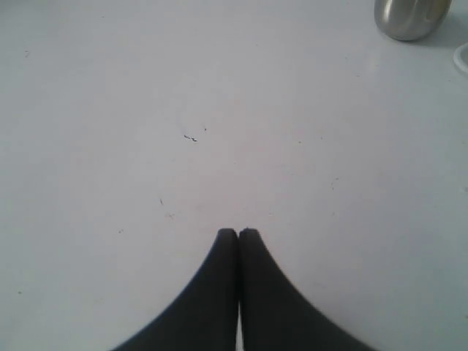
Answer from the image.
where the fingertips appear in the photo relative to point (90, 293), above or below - above
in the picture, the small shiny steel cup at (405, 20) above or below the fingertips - above
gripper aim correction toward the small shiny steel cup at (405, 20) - right: 0.17 meters, up: 0.07 meters
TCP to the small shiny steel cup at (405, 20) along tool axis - 0.29 meters
